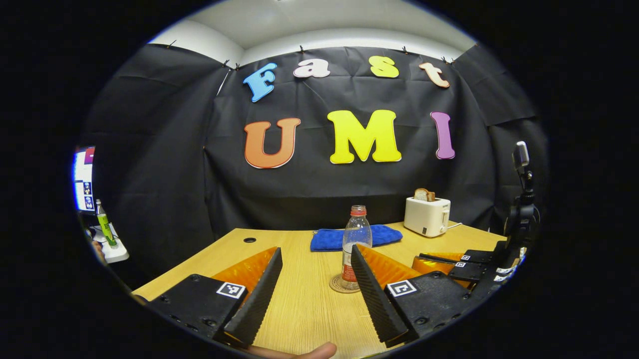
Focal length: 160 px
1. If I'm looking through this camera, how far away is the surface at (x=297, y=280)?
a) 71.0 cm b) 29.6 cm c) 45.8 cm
b) 29.6 cm
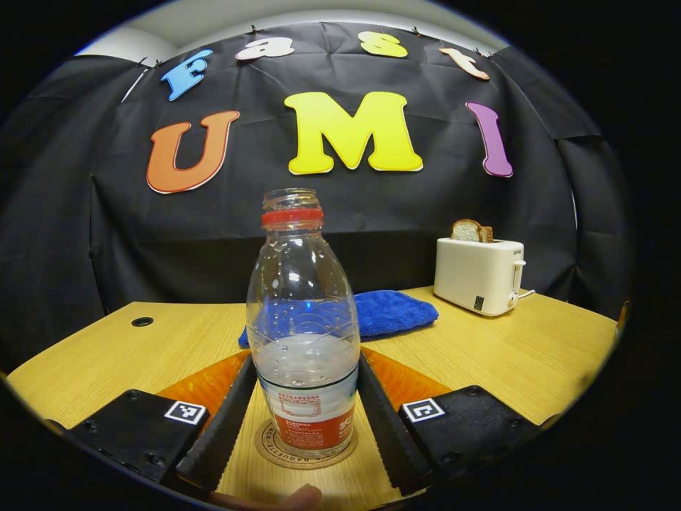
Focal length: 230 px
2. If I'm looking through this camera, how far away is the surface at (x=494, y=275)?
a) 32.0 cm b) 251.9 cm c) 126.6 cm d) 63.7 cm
a) 32.0 cm
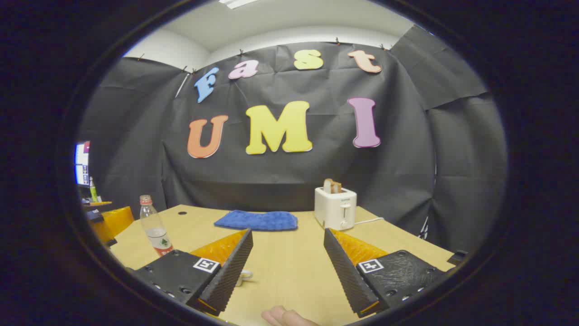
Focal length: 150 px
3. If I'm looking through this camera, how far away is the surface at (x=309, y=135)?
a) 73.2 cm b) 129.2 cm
a) 73.2 cm
